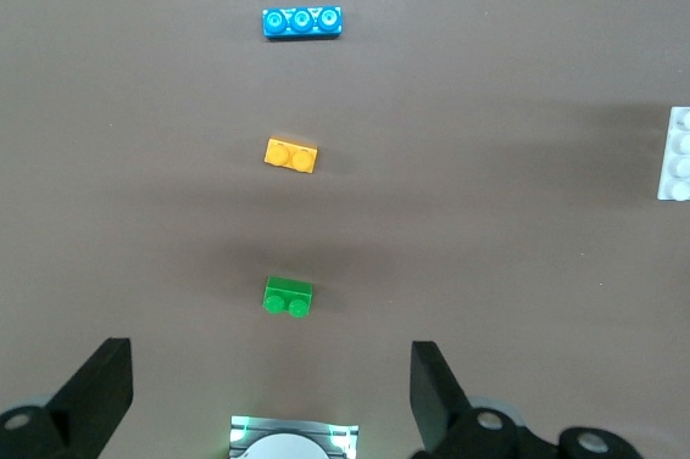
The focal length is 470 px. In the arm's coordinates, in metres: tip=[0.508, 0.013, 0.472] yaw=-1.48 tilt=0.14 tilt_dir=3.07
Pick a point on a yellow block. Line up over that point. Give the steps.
Yellow block: at (284, 154)
Where the gripper would land: (303, 137)
Error right in the image: about -0.023 m
Error up in the image: about -0.015 m
Image right, in the arm's axes = (cos(yaw), sin(yaw)) = (cos(-1.48), sin(-1.48)) = (0.091, -0.996)
Image up, in the arm's axes = (-sin(yaw), cos(yaw)) = (0.996, 0.091)
Move = error right * image right + error up * image up = -0.023 * (0.091, -0.996) + (-0.015) * (0.996, 0.091) = (-0.017, 0.022) m
Goal = tip + move = (0.508, 0.013) + (-0.017, 0.022) = (0.491, 0.035) m
Length of the move = sqrt((-0.017)^2 + 0.022^2) = 0.028 m
Lined up before moving (within 0.02 m)? 0.028 >= 0.02, so no
